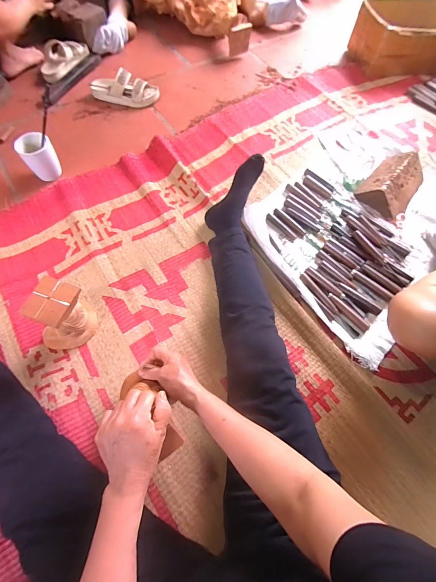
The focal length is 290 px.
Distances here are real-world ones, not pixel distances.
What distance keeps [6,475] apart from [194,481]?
0.965ft

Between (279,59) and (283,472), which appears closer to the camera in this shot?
(283,472)

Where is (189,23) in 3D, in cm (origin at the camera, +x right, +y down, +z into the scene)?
(-10.8, -100.4, 109.0)

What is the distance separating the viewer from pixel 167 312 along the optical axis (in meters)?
0.676

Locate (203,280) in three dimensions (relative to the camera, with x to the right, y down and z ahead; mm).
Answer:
(-37, -26, 714)

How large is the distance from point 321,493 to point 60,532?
0.395 meters

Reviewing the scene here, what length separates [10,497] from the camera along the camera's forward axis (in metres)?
0.401

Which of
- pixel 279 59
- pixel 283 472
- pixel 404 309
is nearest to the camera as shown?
pixel 283 472

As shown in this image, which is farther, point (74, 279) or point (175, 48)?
point (175, 48)

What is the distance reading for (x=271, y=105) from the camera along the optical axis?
995mm

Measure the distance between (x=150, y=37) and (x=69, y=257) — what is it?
3.298 feet

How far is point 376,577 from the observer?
199 millimetres

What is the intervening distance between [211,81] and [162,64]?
20.3 centimetres

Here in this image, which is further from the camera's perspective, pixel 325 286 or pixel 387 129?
pixel 387 129

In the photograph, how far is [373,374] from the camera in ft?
2.042

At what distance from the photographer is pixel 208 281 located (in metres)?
0.712

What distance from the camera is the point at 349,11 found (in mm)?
1266

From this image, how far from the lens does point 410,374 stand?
0.629 metres

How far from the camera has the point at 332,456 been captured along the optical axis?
0.556 metres

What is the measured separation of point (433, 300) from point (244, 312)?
1.063 feet

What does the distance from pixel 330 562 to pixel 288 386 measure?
0.871ft

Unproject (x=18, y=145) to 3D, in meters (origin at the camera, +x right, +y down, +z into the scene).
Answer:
(-0.515, -0.376, 0.751)

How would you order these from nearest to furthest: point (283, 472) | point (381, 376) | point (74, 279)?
1. point (283, 472)
2. point (381, 376)
3. point (74, 279)
